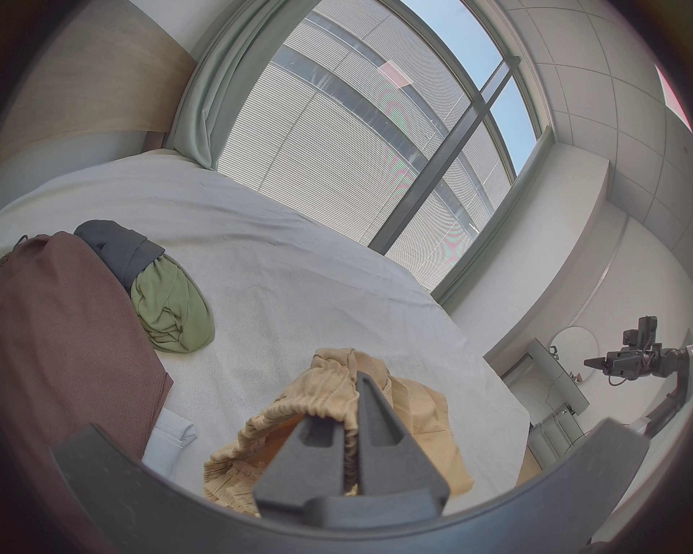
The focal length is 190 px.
Tell me the distance between the camera and pixel 368,219. Answer: approx. 144.1 centimetres
how far is pixel 376,276 from pixel 459,402 in real life Answer: approx. 62.6 centimetres
what depth is pixel 459,402 at Answer: approx. 40.4 centimetres
Could you figure out which of pixel 467,289 and pixel 376,276 is farther away? Answer: pixel 467,289
Is the distance from the camera to pixel 462,168 greater than the distance to pixel 240,125? Answer: yes
